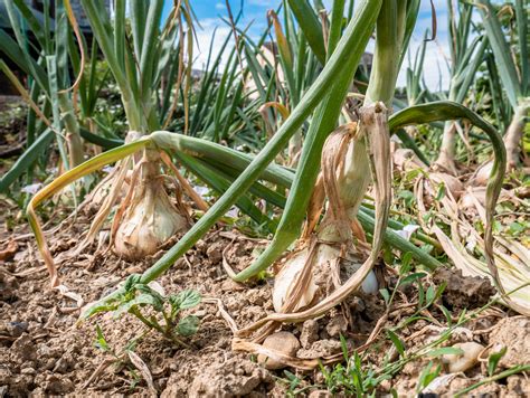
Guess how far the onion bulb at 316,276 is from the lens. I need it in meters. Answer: It's about 0.577 m away.
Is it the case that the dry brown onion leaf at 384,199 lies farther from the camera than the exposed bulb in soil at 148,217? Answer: No.
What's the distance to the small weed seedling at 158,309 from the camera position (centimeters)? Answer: Depth: 58.7 cm.
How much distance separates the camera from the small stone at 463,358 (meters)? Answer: Estimated at 0.523 m.
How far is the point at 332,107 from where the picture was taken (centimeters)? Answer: Somewhere near 56.5 cm.
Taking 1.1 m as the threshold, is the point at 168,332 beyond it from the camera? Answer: No.
